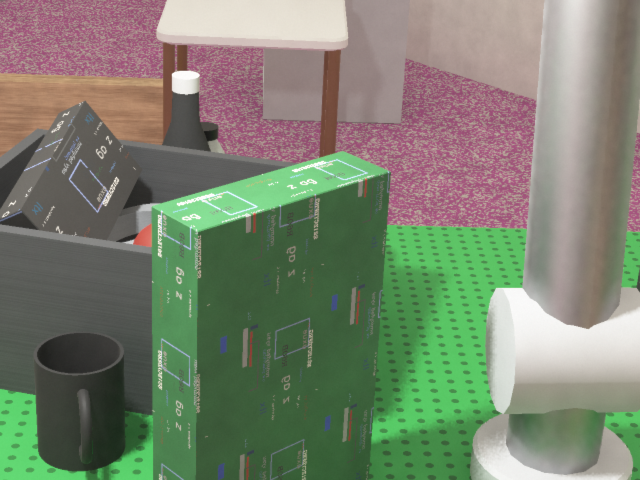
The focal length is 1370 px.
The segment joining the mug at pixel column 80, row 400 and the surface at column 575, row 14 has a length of 0.52m.
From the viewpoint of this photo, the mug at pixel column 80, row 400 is 1.16m away.
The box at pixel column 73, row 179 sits 1.35m from the camera.
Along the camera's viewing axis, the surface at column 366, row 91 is 3.92m out.
